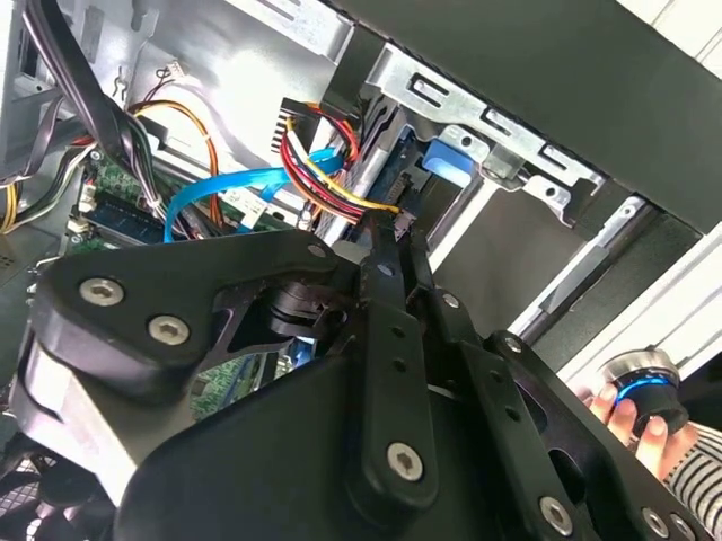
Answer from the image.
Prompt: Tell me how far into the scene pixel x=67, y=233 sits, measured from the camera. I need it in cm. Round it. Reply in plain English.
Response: The depth of pixel x=67, y=233 is 34 cm.

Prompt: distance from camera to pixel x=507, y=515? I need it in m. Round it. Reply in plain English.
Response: Pixel x=507, y=515 lies at roughly 0.07 m from the camera.

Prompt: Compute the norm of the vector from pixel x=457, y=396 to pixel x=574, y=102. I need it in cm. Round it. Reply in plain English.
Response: distance from pixel x=457, y=396 to pixel x=574, y=102 is roughly 9 cm

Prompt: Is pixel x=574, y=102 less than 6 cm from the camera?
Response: No

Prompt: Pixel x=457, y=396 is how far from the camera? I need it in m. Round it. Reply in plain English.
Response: Pixel x=457, y=396 appears at a camera distance of 0.09 m.

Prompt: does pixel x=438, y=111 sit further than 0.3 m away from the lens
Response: No

